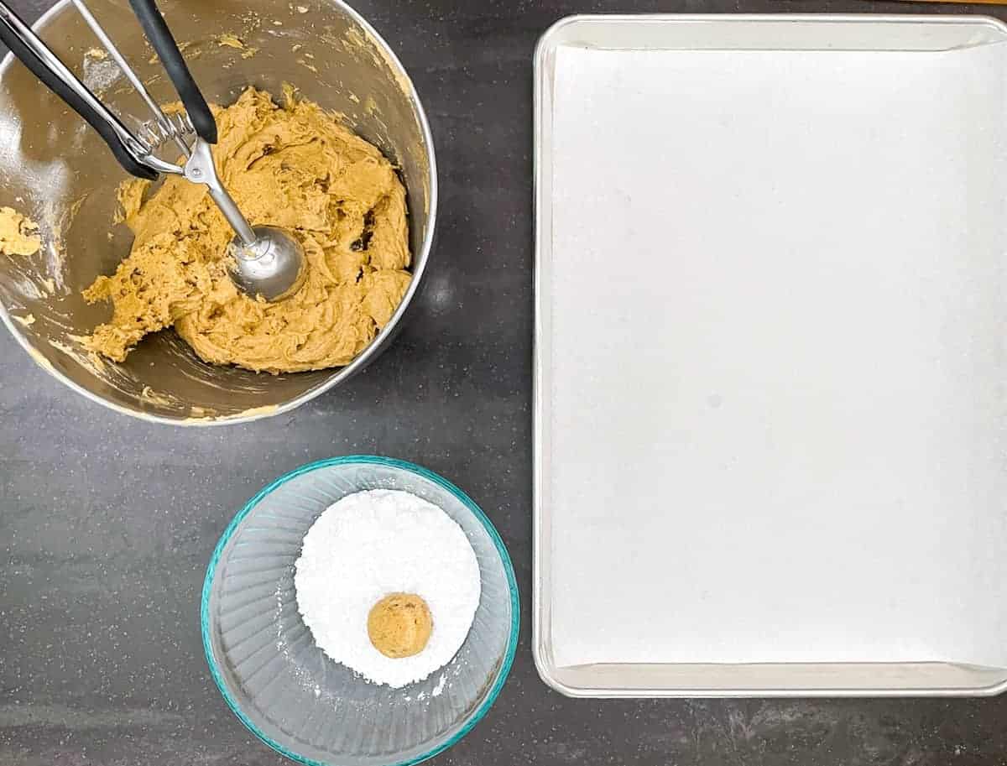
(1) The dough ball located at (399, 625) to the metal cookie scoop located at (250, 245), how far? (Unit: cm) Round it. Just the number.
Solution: 25
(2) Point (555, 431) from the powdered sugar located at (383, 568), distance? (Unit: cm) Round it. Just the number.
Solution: 14
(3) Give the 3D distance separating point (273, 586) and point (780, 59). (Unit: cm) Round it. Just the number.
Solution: 48
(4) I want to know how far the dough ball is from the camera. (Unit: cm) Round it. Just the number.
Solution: 83
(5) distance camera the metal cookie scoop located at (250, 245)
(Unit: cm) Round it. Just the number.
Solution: 79
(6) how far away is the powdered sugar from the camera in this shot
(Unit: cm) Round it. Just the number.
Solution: 84
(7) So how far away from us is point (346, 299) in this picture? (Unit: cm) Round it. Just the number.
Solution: 81
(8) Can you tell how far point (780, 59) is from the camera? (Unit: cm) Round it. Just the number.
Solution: 89
